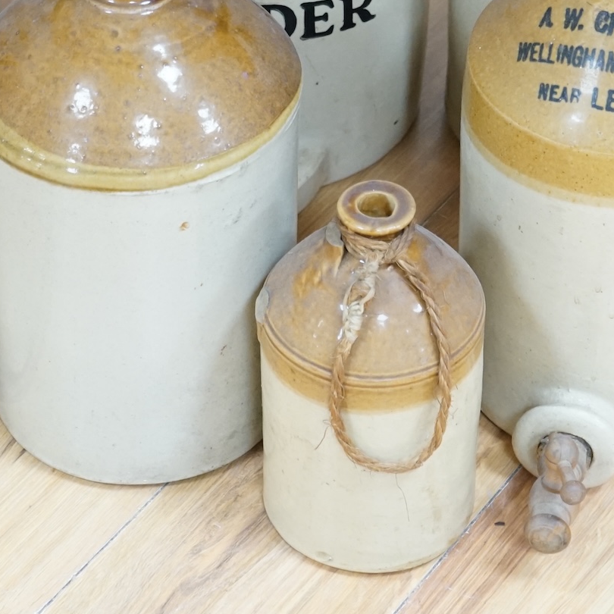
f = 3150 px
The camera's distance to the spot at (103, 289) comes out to 6.0 feet.
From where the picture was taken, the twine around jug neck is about 5.8 feet away.
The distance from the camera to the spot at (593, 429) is 6.2 feet.
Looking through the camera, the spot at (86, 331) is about 6.1 feet away.
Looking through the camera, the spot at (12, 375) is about 6.3 feet away.
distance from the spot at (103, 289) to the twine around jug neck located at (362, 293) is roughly 0.5 feet
